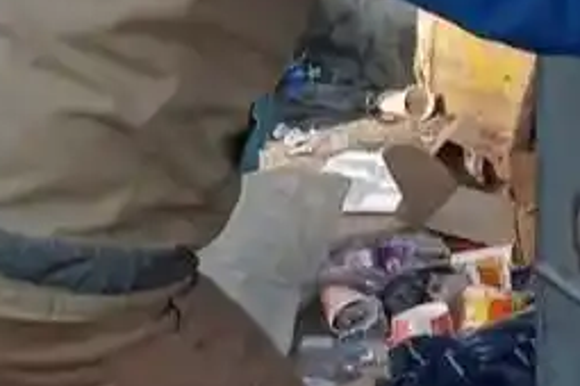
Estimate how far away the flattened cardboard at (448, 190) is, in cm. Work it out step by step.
Edge pixels: (383, 156), (515, 232)
Actual span ≈ 30.0 cm
Apparent span = √((515 − 383)² + (232 − 156)²) = 152 px
Focal length ≈ 2640 px
Depth = focal length × actual span ÷ apparent span = 2640 × 30.0 ÷ 152 = 521.1 cm
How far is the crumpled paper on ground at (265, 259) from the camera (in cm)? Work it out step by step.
Edge pixels: (345, 179), (276, 348)
Actual span ≈ 33.4 cm
Apparent span = √((345 − 276)² + (348 − 179)²) = 183 px
Depth = focal length × actual span ÷ apparent span = 2640 × 33.4 ÷ 183 = 481.8 cm
